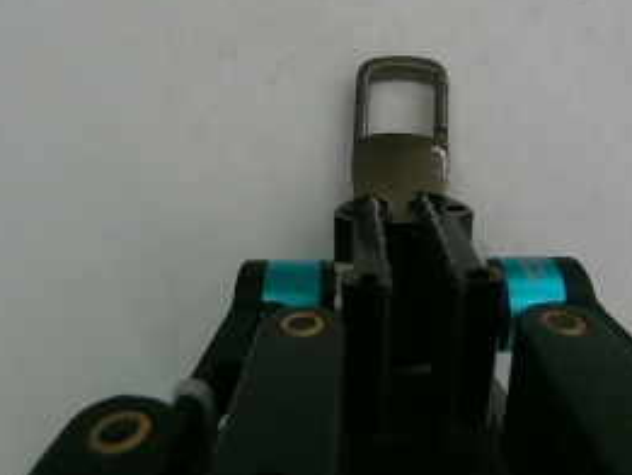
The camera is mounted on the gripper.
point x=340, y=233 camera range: 90 millimeters
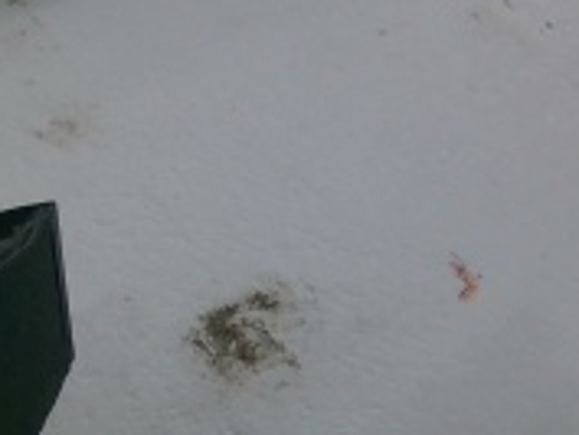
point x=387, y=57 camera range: 219 millimeters
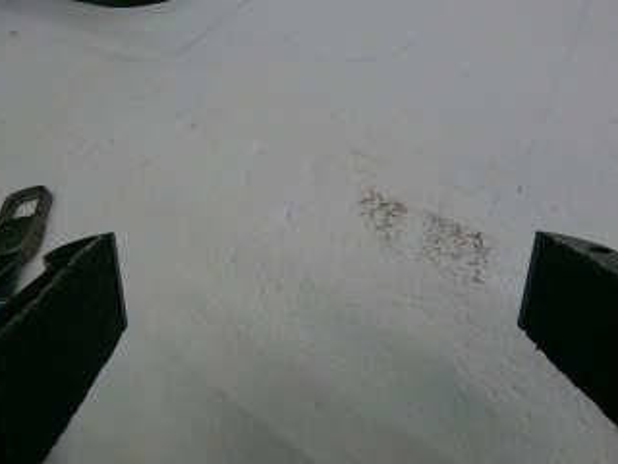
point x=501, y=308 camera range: 133 millimeters
